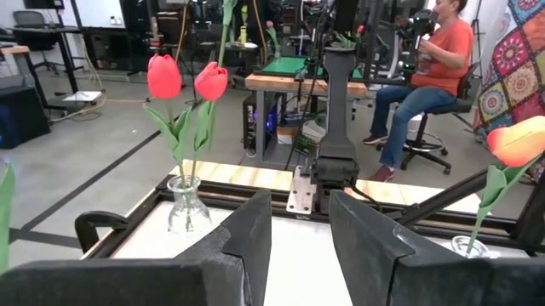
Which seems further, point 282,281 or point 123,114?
point 123,114

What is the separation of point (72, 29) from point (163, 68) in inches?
161.40

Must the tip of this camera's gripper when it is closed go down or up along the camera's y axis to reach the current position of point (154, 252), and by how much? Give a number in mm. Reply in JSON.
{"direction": "down", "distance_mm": 150}

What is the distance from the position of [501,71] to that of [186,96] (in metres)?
3.812

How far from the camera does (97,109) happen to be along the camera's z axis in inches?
143.77

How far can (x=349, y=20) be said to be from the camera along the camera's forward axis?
54.4 cm

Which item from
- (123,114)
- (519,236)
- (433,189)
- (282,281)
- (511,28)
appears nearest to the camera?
(282,281)

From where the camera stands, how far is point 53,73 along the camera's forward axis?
175.93 inches

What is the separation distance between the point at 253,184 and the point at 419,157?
8.105 feet

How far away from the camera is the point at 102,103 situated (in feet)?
12.555

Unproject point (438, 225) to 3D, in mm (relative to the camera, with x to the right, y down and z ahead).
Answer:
(320, 138, 538)

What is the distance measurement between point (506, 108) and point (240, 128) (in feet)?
8.629

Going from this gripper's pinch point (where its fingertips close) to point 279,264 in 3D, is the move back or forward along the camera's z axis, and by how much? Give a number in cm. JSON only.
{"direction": "forward", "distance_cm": 35.3}

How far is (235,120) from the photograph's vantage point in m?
3.383

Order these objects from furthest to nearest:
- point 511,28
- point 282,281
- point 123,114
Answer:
1. point 123,114
2. point 511,28
3. point 282,281

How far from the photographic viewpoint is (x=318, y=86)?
1731 mm

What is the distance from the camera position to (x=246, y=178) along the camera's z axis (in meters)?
0.692

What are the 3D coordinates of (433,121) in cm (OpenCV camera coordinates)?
(208.1, -45.4, 359.5)

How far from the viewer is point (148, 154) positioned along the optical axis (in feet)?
8.609

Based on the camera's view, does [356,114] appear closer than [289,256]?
No

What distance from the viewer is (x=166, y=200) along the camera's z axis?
606 millimetres

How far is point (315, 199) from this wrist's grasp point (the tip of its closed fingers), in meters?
0.472

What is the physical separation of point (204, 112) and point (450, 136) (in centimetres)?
351.2

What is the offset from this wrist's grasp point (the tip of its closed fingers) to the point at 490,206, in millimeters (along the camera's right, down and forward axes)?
(214, 35, 174)

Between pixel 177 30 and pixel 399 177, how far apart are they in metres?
3.410

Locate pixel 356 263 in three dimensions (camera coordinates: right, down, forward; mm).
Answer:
(23, 31, 79)
